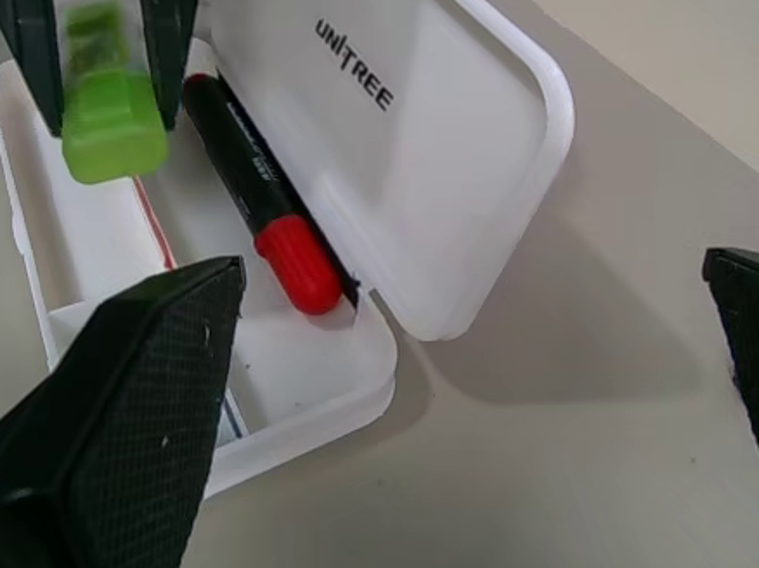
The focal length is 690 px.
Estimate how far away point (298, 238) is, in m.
0.21
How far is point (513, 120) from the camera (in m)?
0.15
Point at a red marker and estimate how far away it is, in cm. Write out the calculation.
Location: (285, 238)
Edges: (237, 206), (283, 180)
Span in the image = √((283 - 237)² + (206 - 180)²) = 53 px
Actual span ≈ 1.7 cm
Distance from the camera = focal length × actual span / span in the image = 690 × 1.7 / 53 = 22.1 cm
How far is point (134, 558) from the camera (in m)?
0.06
